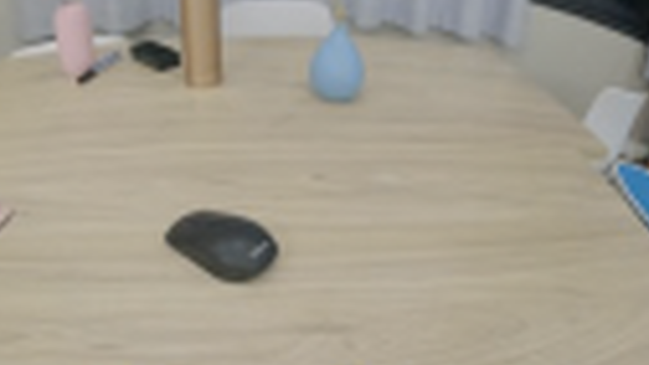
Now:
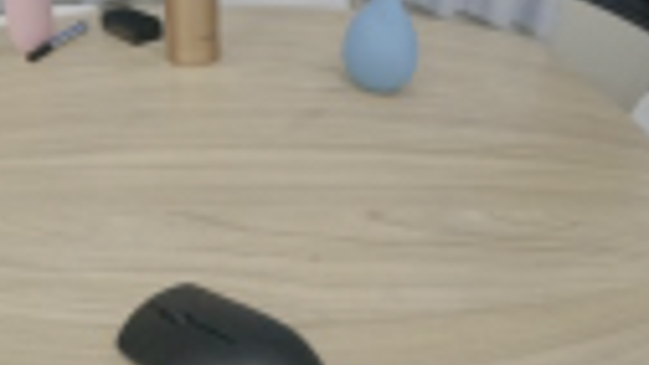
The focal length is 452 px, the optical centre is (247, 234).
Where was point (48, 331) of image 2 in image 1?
[124, 237]
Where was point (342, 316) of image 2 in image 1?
[292, 227]
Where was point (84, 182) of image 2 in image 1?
[137, 162]
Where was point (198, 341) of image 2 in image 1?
[210, 228]
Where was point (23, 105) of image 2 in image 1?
[83, 115]
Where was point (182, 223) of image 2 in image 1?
[200, 183]
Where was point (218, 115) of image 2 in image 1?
[222, 121]
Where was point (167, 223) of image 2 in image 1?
[191, 183]
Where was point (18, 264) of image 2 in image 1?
[100, 207]
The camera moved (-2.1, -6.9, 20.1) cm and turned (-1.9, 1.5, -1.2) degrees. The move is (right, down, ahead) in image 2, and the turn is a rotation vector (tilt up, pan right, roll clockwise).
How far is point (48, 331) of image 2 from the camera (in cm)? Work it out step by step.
In image 1: (124, 237)
Lens distortion: too large to triangulate
Depth by eye ~ 23.5 cm
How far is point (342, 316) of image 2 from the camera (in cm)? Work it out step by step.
In image 1: (292, 227)
Lens distortion: small
Without the rotation = (292, 227) rotated by (1.9, -1.5, 1.2) degrees = (280, 213)
Shift in y = 213 - 316 = -103 px
Pixels from centre = 213 - 234 = -21 px
Depth = (focal length * move down - pixels from centre * move ahead) / shift = (452 * (-6.9) - (-21) * 20.1) / (-103) = (-3118.8 - (-422.1)) / (-103) = -2696.7 / (-103) = 26.2 cm
